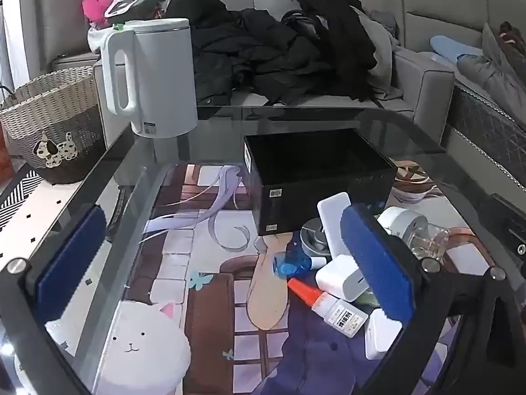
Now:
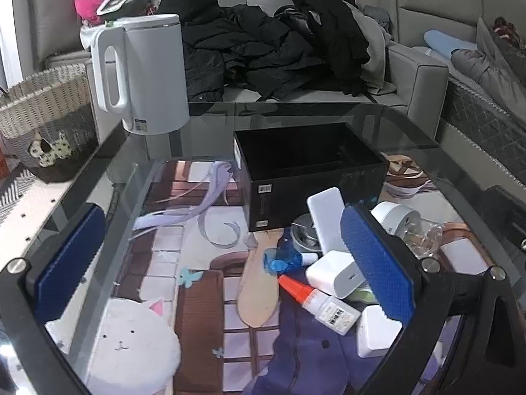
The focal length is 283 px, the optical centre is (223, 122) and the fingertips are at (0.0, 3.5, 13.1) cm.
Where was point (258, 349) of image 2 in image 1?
[268, 351]
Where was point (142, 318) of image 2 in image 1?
[152, 320]
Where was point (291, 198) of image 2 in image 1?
[301, 203]
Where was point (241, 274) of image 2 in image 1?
[251, 277]
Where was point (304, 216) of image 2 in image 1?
[313, 221]
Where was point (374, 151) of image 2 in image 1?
[382, 156]
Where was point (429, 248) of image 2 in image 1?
[435, 252]
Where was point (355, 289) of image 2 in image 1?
[364, 292]
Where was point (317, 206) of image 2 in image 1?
[327, 210]
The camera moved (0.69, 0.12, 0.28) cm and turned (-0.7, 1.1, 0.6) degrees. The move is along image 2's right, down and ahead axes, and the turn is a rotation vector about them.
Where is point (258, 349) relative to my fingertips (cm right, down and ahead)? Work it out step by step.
In image 1: (268, 351)
Lens distortion: too large to triangulate
Estimated depth ≈ 17.4 cm
Right of the camera ≈ 2.9 cm
Down from the camera ≈ 18.5 cm
From the fingertips = (right, down, depth) − fingertips = (2.9, 18.5, 17.4) − (0.0, 3.5, 13.1) = (2.9, 15.0, 4.3) cm
Between the fingers? no
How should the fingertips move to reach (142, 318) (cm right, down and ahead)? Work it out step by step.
In image 1: (152, 320)
Lens distortion: too large to triangulate
Estimated depth ≈ 20.0 cm
Right of the camera ≈ -7.3 cm
Down from the camera ≈ 17.5 cm
From the fingertips = (right, down, depth) − fingertips = (-7.3, 17.5, 20.0) − (0.0, 3.5, 13.1) = (-7.3, 14.0, 6.9) cm
Between the fingers? no
